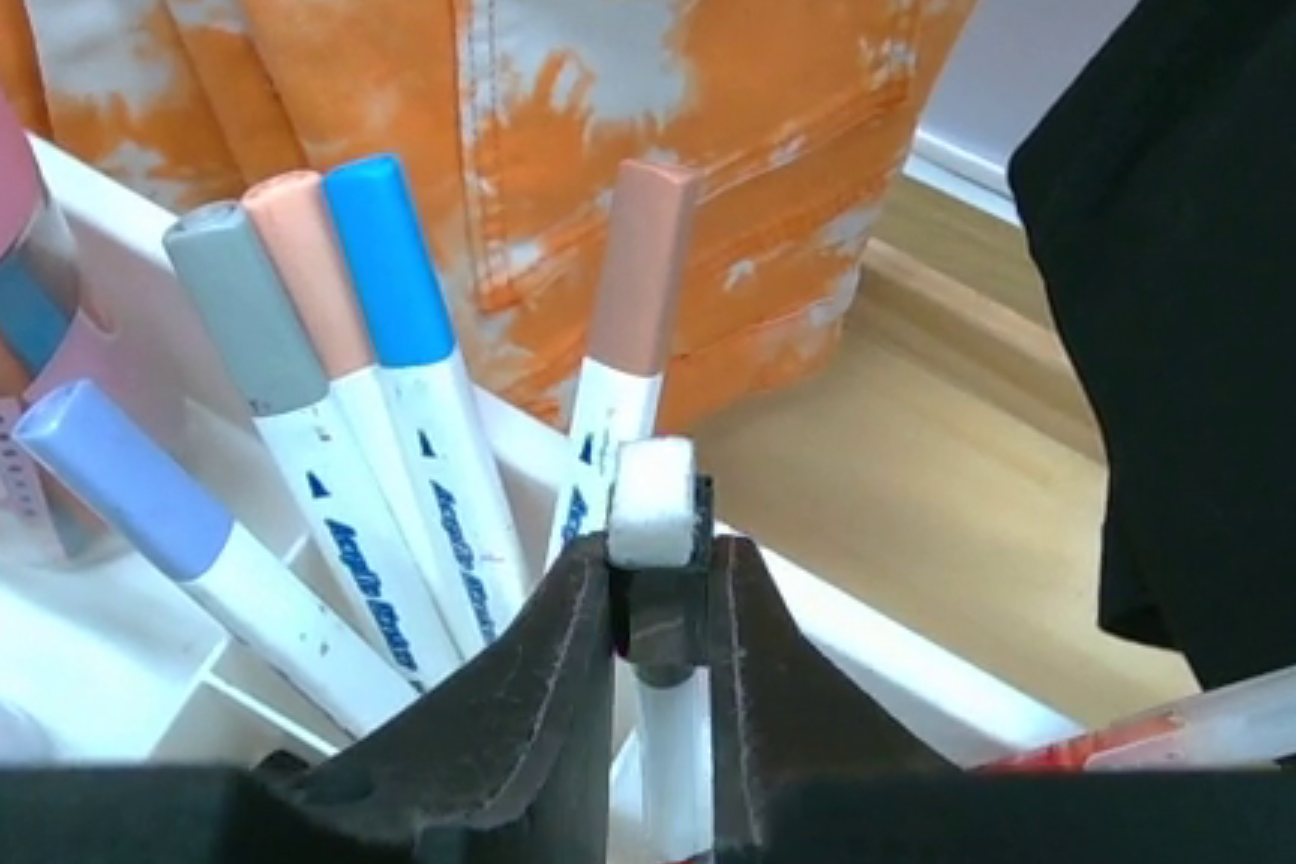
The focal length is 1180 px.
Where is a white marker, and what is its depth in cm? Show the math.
Location: (76, 433)
Endpoints: (186, 593), (245, 529)
Apparent span = sqrt((245 - 186)^2 + (593 - 529)^2) = 87 px
Physical span: about 1.2 cm
Depth = focal length * physical span / apparent span = 1180 * 1.2 / 87 = 16.3 cm
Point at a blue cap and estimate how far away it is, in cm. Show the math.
Location: (367, 193)
Endpoints: (358, 164), (422, 364)
Apparent span = sqrt((422 - 358)^2 + (364 - 164)^2) = 210 px
Physical span: about 3.0 cm
Depth = focal length * physical span / apparent span = 1180 * 3.0 / 210 = 16.9 cm
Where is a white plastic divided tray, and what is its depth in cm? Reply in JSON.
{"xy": [121, 667], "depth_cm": 22.7}
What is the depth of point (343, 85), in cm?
23.0
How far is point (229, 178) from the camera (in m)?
0.263
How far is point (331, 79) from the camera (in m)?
0.227
